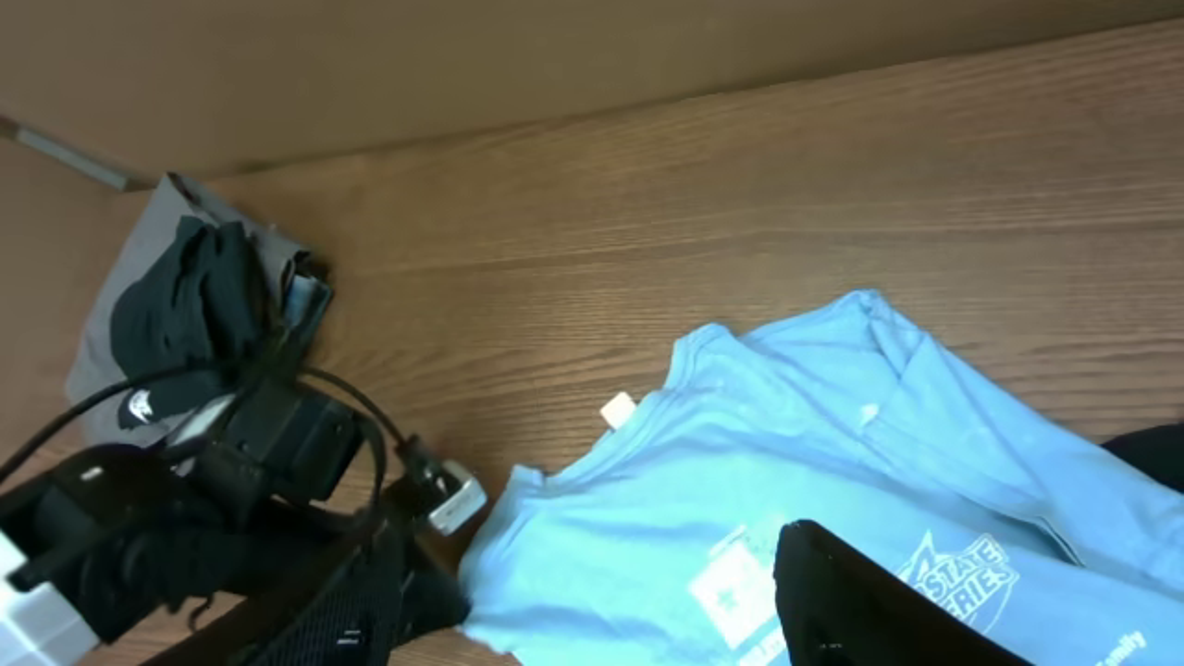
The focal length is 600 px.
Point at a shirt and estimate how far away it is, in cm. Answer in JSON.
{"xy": [777, 461], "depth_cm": 44.4}
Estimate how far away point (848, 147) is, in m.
0.507
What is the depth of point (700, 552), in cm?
44.2
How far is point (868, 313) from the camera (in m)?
0.457
